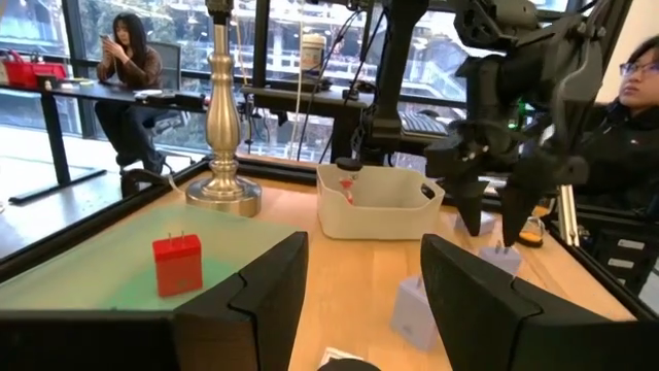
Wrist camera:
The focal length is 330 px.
(1) Is the gripper more to the left than the green tray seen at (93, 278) is?
[A] Yes [B] No
Solution: [B]
(2) The red block — how much sideways and how much up or down to line up?
[A] right: 17.6 cm; up: 13.9 cm [B] left: 17.6 cm; down: 13.9 cm [C] right: 17.6 cm; down: 13.9 cm [D] left: 17.6 cm; up: 13.9 cm
Solution: [B]
(3) From the wrist camera's point of view, how high or low is the green tray relative to the gripper's aim?
[A] down: 14.6 cm [B] up: 14.6 cm
Solution: [A]
(4) Depth estimate for the green tray, please.
[A] 47.6 cm [B] 33.6 cm [C] 67.2 cm
Solution: [B]
(5) Forward gap along the tool axis between gripper tips and the red block?
[A] 20.9 cm [B] 12.1 cm
Solution: [A]
